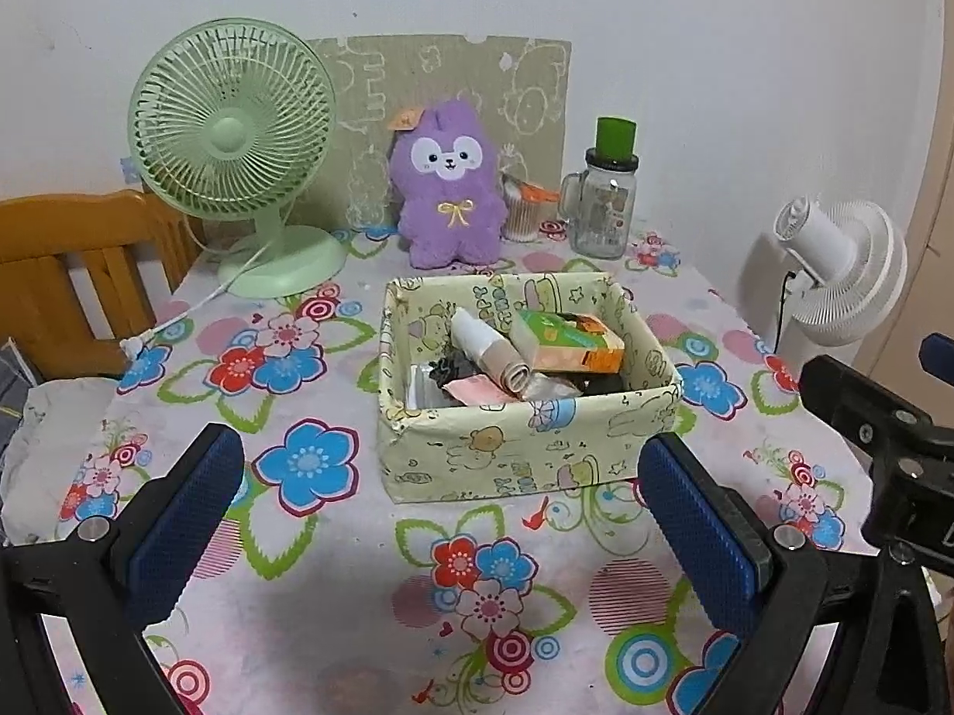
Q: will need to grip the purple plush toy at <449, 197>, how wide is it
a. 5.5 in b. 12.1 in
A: a
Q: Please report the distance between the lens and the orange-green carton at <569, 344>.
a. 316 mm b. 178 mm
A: a
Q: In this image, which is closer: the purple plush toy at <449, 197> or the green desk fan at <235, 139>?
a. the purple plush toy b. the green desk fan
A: b
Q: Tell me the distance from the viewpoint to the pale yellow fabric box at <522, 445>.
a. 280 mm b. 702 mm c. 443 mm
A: a
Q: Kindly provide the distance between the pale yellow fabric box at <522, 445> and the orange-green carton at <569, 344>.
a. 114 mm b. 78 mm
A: b
